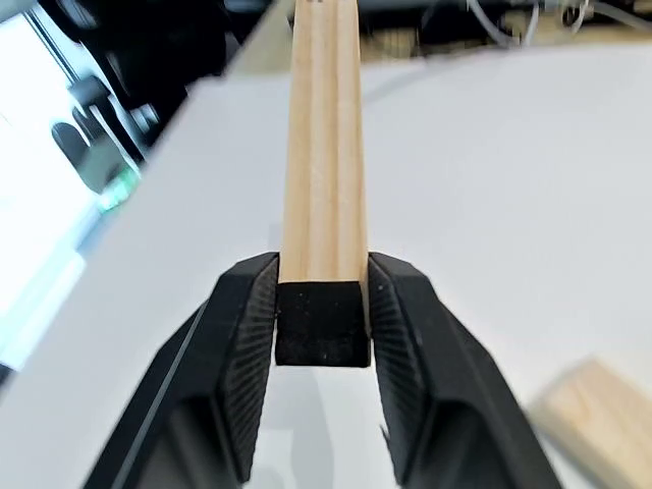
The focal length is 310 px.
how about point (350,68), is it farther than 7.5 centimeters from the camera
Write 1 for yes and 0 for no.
1

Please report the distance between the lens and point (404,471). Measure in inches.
Somewhere near 2.5 inches.

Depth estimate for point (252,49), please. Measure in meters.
0.506 meters, roughly.

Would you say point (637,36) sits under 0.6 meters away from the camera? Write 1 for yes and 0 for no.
1

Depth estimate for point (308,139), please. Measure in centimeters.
Roughly 11.9 centimeters.

